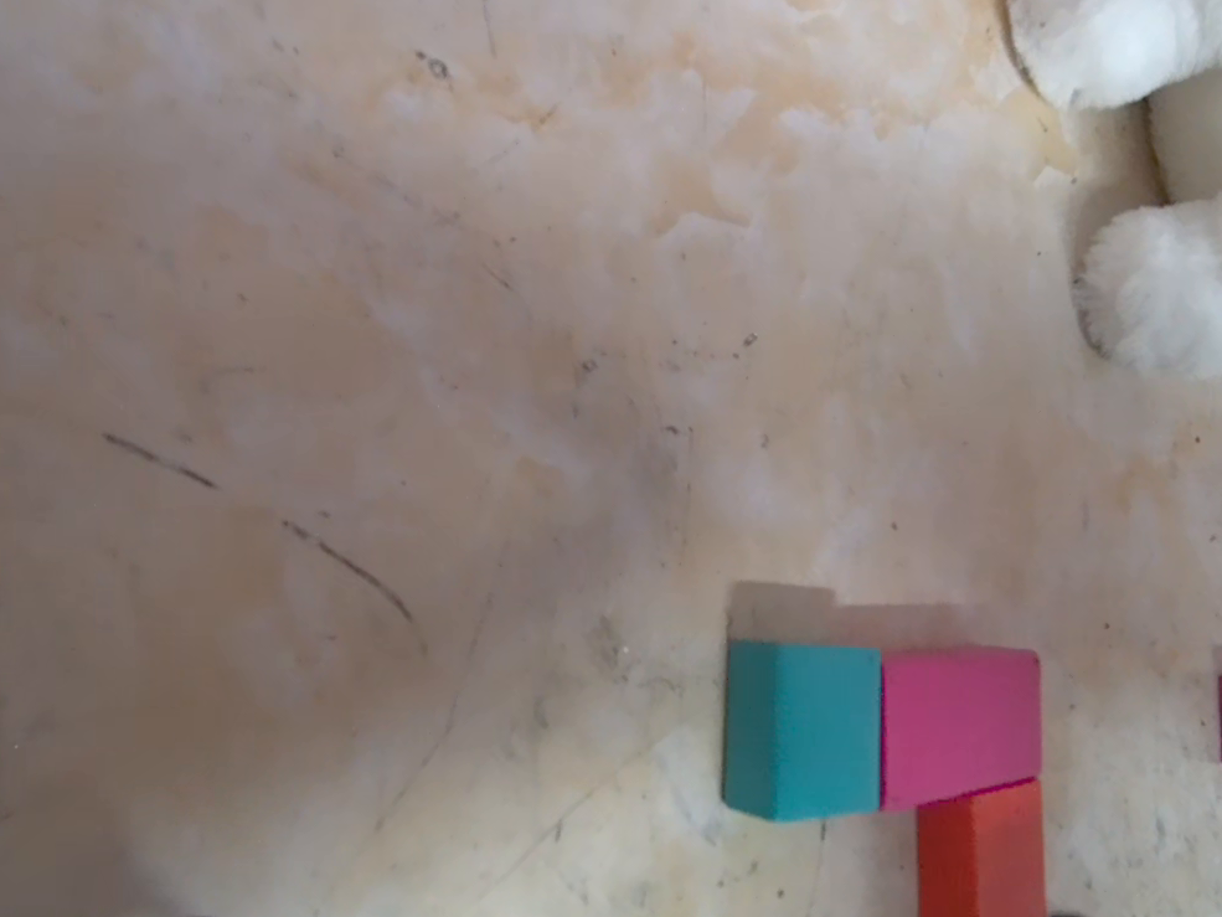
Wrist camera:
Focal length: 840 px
* **the red block near [979, 836] camera distance:** 7 inches
* **camera-nearest of the teal block near [805, 693] and the magenta square near [963, 697]:** The teal block
* **est. distance the magenta square near [963, 697] to the red block near [979, 836]:** 1 inch
